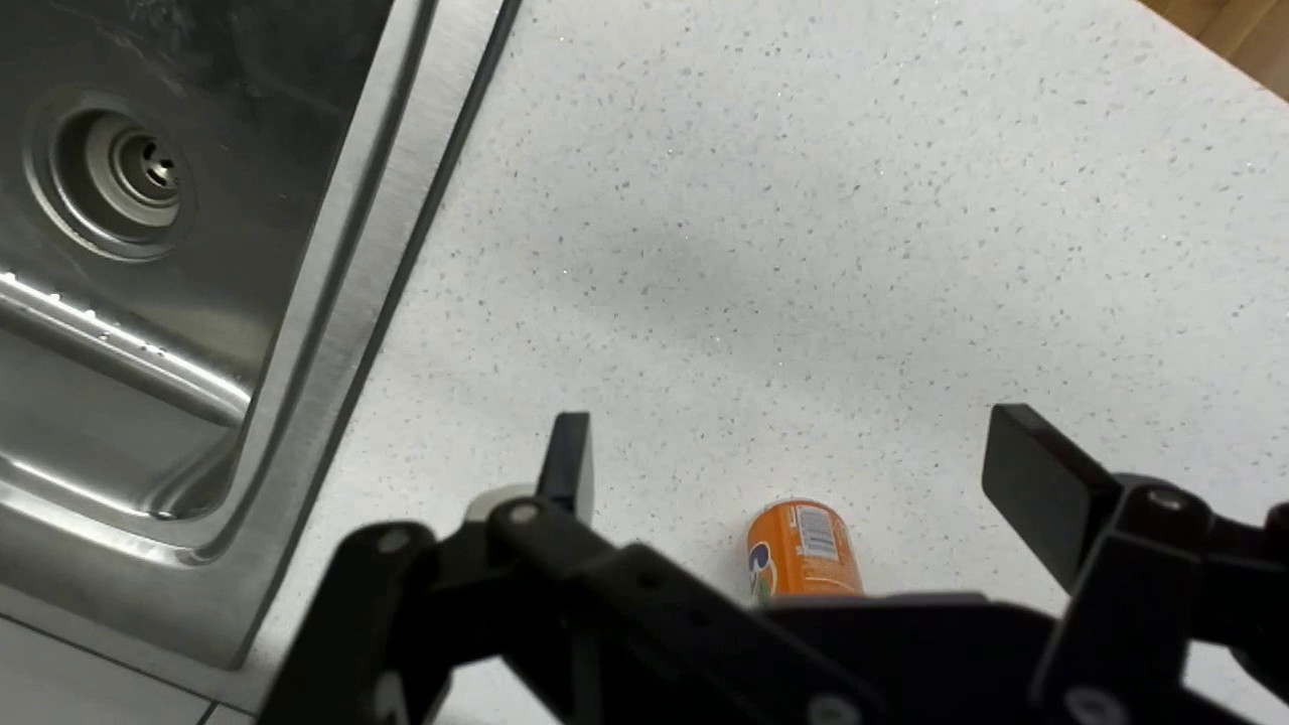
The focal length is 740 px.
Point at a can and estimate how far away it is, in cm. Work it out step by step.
Pixel: (807, 549)
Endpoints: (747, 554), (850, 545)
Size in pixels = √((850 − 747)² + (554 − 545)²) = 103 px
Real size ≈ 5.6 cm
Distance from the camera = focal length × real size / size in pixels = 740 × 5.6 / 103 = 40.2 cm
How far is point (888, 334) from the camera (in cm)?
37.9
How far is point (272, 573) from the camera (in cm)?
45.9
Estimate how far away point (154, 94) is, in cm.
45.9
